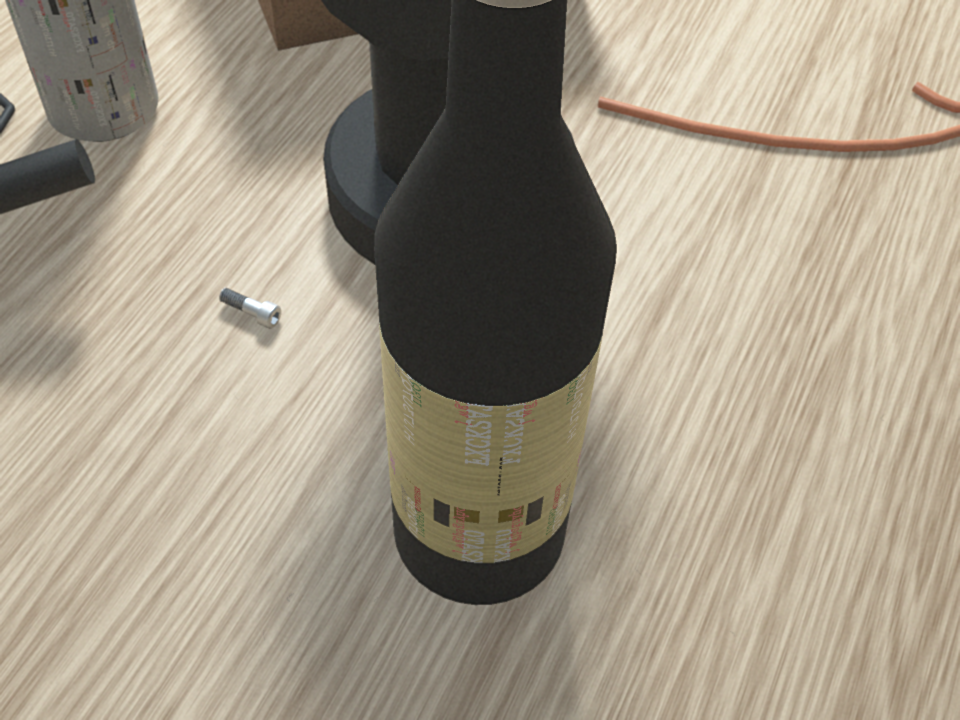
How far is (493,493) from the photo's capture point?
413 millimetres

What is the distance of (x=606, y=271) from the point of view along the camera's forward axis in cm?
35.1

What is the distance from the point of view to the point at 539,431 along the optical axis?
387 mm

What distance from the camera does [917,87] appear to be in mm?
687

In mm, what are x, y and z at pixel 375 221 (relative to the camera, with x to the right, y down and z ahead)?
(-52, -68, 572)

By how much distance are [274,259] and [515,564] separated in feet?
0.743

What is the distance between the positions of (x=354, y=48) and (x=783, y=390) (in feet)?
1.097

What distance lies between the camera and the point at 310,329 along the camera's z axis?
0.573m

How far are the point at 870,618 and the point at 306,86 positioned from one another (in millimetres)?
425

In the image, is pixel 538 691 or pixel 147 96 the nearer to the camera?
pixel 538 691

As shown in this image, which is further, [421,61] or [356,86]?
[356,86]

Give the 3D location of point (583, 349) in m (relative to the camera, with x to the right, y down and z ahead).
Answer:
(0.033, -0.003, 0.365)

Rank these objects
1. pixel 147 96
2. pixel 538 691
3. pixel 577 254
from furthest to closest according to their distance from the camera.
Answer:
1. pixel 147 96
2. pixel 538 691
3. pixel 577 254

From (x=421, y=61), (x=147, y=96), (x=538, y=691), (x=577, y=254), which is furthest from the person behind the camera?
(x=147, y=96)

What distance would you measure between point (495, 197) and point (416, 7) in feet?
0.599

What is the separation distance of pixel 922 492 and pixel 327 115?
0.379 metres

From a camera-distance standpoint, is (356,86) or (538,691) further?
(356,86)

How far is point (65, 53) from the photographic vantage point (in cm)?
59.1

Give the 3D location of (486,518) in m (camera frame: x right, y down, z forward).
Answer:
(0.002, 0.059, 0.427)

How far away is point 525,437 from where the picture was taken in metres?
0.386

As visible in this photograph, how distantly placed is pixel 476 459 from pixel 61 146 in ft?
0.908

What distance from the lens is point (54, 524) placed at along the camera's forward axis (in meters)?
0.506

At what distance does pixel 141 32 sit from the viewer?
24.53 inches
